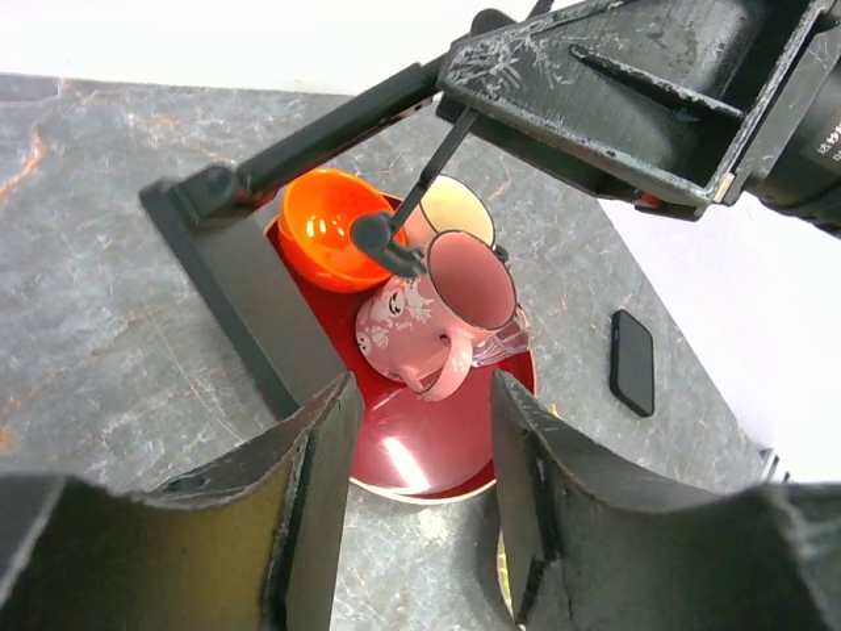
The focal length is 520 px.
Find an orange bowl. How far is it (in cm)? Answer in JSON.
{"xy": [325, 200], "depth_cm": 44.4}
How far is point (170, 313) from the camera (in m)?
0.369
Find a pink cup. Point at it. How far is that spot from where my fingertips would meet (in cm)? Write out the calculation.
Where the fingertips would meet: at (422, 381), depth ~ 14.9 cm
Pink cup: at (422, 325), depth ~ 38.2 cm
Forward = object depth - fingertip depth = 38.2 - 14.9 = 23.3 cm
Right of the fingertips ~ -0.3 cm
Down from the fingertips ~ -1.3 cm
Distance = sqrt(forward**2 + right**2 + down**2) = sqrt(23.3**2 + (-0.3)**2 + (-1.3)**2) = 23.3 cm
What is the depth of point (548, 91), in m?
0.142
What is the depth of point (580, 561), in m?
0.062
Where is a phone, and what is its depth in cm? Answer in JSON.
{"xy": [632, 342], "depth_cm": 71.2}
